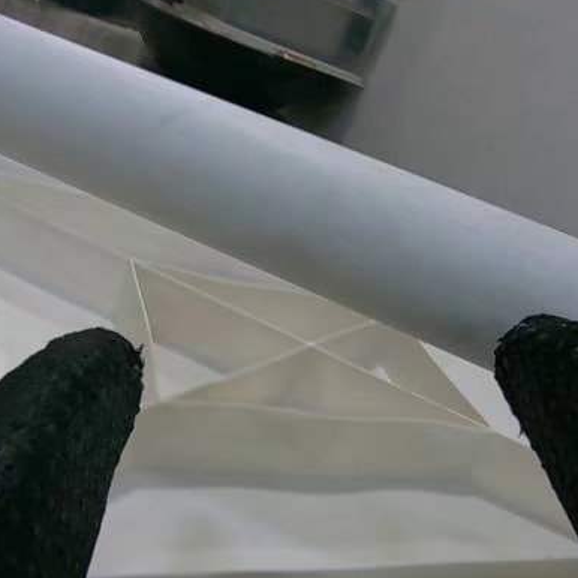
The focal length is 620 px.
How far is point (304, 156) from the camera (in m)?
0.11
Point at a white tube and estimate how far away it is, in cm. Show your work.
Pixel: (437, 264)
Opposite edges: (247, 261), (297, 133)
Span in the image = sqrt((297 - 247)^2 + (261 - 133)^2) = 137 px
Real span ≈ 2.6 cm
Depth = focal length * real span / span in the image = 620 * 2.6 / 137 = 11.8 cm
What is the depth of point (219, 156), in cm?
11.2
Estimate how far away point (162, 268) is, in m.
0.30
